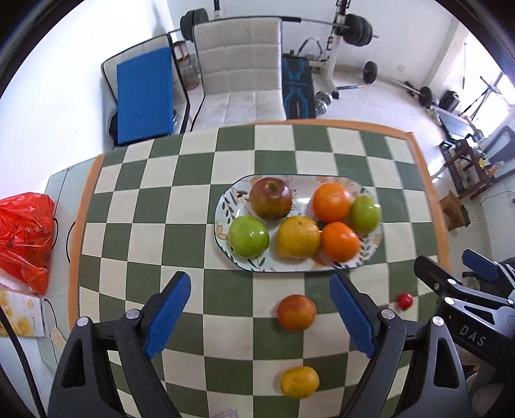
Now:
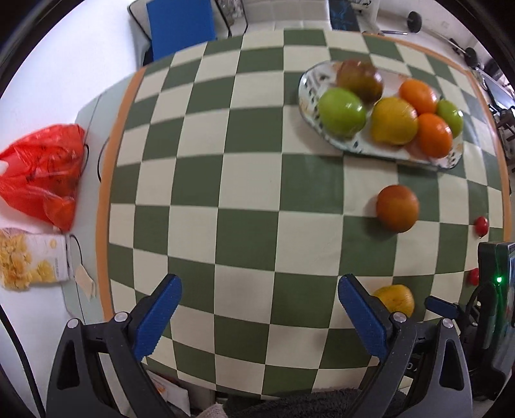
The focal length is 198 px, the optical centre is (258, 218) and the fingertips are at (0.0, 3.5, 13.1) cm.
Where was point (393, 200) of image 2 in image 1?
[287, 312]
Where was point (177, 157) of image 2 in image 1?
[127, 261]
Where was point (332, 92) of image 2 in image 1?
[239, 221]
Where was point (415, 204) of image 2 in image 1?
[310, 311]
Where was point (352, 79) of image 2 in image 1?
[259, 204]
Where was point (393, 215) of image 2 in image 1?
[287, 323]
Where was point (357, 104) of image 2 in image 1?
[261, 229]
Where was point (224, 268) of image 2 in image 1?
[168, 351]
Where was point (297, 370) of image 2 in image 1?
out of view
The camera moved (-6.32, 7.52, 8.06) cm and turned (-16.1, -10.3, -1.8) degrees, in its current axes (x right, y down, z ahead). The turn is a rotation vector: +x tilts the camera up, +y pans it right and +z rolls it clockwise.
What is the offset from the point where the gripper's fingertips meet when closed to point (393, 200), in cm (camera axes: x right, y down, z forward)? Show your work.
Same point in image 1: (287, 312)
Lens distortion: too large to triangulate
Estimated depth: about 17.4 cm
Right of the camera: about 14.2 cm
Down from the camera: about -1.9 cm
Offset = (right, down, depth) - fingertips = (14.2, -1.9, 17.4) - (0.0, 3.5, 13.1) = (14.2, -5.4, 4.3) cm
If I closed now, would that point be between the fingertips? no
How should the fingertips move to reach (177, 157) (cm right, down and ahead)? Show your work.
Same point in image 1: (127, 261)
Lens distortion: too large to triangulate
Estimated depth: about 27.9 cm
Right of the camera: about -12.7 cm
Down from the camera: about -9.5 cm
Offset = (right, down, depth) - fingertips = (-12.7, -9.5, 27.9) - (0.0, 3.5, 13.1) = (-12.7, -13.0, 14.8) cm
If I closed now, would that point be between the fingertips? no
